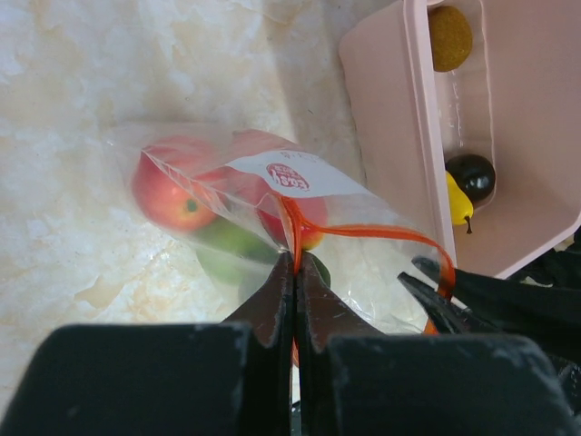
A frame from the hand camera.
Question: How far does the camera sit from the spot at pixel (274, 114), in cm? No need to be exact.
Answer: 37 centimeters

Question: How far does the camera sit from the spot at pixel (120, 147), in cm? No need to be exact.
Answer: 31 centimeters

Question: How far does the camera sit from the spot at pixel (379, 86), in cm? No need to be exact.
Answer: 32 centimeters

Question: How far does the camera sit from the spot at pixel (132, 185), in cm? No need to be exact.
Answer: 32 centimeters

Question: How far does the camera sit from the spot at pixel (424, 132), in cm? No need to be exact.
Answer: 28 centimeters

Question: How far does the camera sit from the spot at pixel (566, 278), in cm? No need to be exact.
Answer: 57 centimeters

